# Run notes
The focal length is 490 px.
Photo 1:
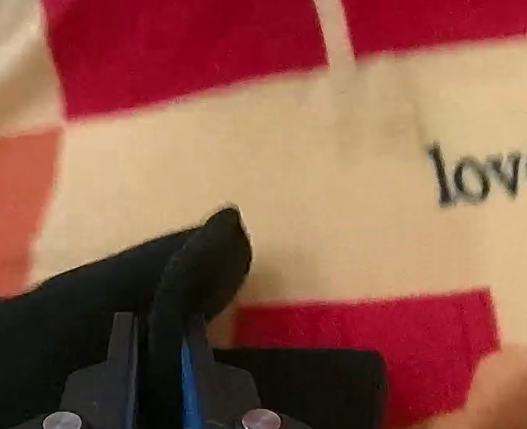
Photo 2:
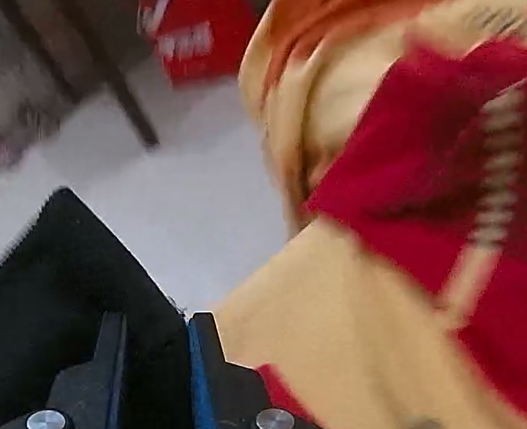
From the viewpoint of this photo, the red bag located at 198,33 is 145.4 cm away.
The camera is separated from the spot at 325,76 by 37.6 cm.
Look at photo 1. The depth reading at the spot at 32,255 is 17.9 cm.
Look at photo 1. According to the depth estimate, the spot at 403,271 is 16.0 cm from the camera.
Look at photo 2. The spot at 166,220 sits 118.5 cm from the camera.
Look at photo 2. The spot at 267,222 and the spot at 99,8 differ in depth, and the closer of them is the spot at 267,222.
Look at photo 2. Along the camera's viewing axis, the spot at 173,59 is 156.1 cm out.
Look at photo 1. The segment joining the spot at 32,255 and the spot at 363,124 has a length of 14.3 cm.
